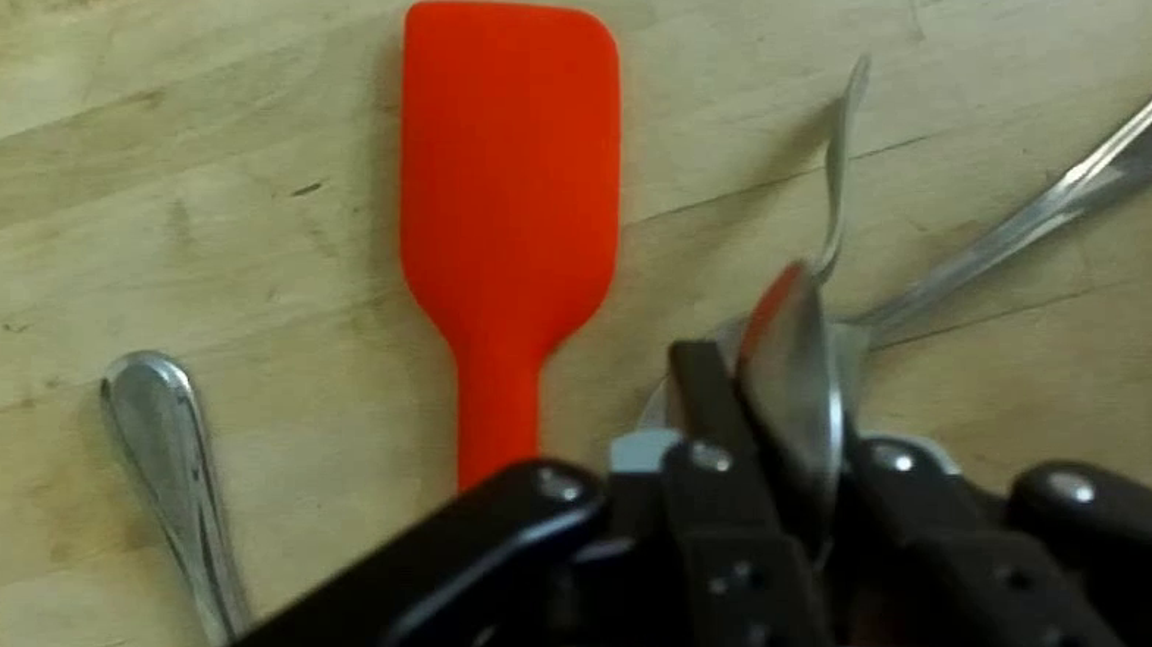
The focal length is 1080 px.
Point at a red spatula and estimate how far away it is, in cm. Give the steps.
Position in the image: (512, 71)
Endpoints: (401, 245), (615, 245)
Size in pixels = 615 - 401 = 214 px
True size ~ 5.4 cm
Distance = focal length * true size / size in pixels = 1080 * 5.4 / 214 = 27.3 cm
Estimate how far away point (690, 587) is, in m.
0.10
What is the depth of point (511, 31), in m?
0.27
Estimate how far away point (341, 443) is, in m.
0.28
